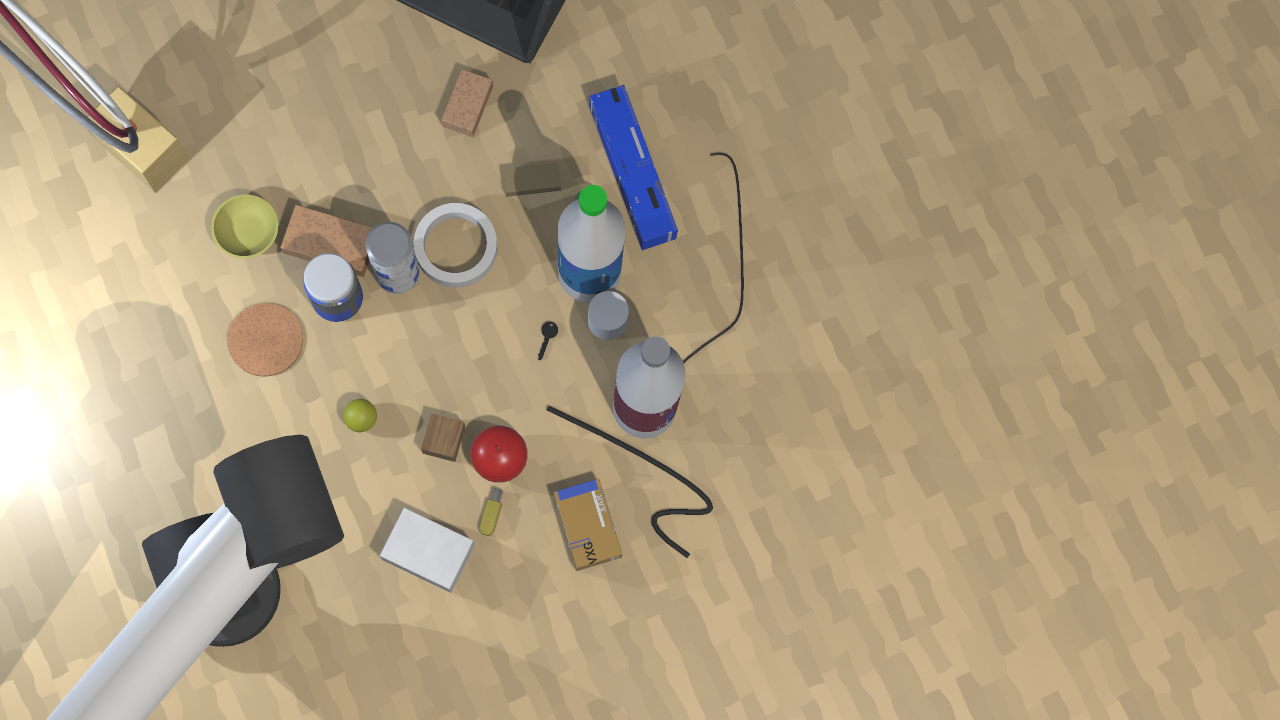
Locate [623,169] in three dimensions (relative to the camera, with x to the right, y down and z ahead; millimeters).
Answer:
(-20, -230, 2463)

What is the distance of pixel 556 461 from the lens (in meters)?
2.422

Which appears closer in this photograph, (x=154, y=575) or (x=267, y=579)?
(x=154, y=575)

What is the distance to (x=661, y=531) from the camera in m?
2.402

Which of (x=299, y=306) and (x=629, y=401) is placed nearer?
(x=629, y=401)

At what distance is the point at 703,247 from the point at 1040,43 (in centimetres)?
50.4

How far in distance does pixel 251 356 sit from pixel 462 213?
0.998ft

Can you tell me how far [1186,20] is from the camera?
2577mm

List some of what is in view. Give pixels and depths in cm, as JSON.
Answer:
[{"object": "ball", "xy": [359, 415], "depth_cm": 238.6}, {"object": "bottle", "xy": [590, 245], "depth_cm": 226.3}]

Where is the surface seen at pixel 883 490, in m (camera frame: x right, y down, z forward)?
(0.290, 0.155, 2.429)

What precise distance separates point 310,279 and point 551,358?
11.95 inches

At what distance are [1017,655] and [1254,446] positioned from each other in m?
0.389

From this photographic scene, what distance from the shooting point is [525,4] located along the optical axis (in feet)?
8.320

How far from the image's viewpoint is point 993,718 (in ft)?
7.790

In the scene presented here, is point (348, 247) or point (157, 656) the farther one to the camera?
point (348, 247)

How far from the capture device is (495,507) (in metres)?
2.394

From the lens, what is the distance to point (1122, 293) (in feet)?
8.183

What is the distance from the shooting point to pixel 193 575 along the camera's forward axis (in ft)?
6.510
